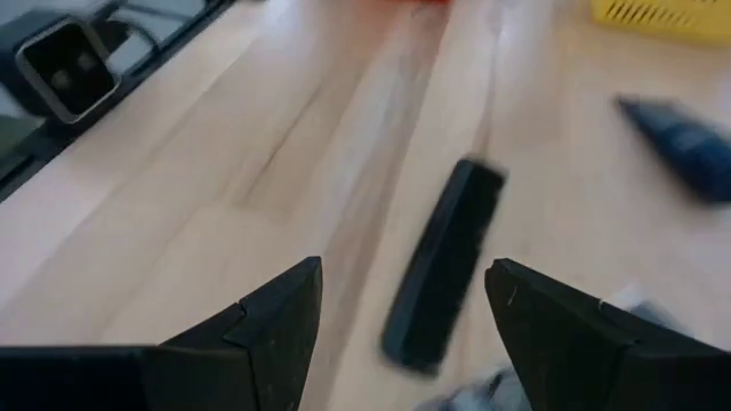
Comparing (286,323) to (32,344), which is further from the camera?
(32,344)

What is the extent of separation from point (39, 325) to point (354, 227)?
0.448 ft

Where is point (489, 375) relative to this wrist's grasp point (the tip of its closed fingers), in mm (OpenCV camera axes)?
(38, 47, 38)

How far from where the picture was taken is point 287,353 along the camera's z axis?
0.249 ft

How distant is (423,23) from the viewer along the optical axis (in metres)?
0.325

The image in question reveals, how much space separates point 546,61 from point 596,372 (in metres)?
0.296

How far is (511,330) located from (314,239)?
110 mm

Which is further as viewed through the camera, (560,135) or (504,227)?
(560,135)

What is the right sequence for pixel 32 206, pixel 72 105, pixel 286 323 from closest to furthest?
pixel 286 323 → pixel 32 206 → pixel 72 105

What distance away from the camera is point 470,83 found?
27.2 centimetres

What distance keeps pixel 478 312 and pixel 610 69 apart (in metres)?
0.254

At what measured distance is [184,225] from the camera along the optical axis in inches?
7.16

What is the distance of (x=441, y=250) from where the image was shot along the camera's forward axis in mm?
179

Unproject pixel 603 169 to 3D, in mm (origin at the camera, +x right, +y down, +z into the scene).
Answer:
(143, -24, 224)

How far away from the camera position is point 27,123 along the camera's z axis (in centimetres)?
21.2

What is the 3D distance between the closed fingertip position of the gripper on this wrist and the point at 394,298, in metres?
0.060

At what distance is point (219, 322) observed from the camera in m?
0.067

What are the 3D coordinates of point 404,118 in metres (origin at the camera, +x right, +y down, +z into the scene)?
(0.025, -0.060, 0.243)

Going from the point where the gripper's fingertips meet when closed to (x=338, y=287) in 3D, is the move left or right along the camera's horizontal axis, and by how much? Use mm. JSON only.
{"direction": "left", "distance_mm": 23}

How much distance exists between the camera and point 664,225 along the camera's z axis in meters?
0.200

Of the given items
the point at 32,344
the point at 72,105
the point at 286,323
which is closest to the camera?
the point at 286,323

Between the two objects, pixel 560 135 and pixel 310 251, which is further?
pixel 560 135

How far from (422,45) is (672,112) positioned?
0.182m

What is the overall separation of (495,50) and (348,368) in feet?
0.892

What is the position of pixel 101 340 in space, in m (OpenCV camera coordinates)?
(-0.105, 0.052, 0.147)

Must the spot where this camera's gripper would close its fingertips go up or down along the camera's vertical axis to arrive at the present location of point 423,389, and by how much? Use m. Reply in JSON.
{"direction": "down", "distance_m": 0.051}

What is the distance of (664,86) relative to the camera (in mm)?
286
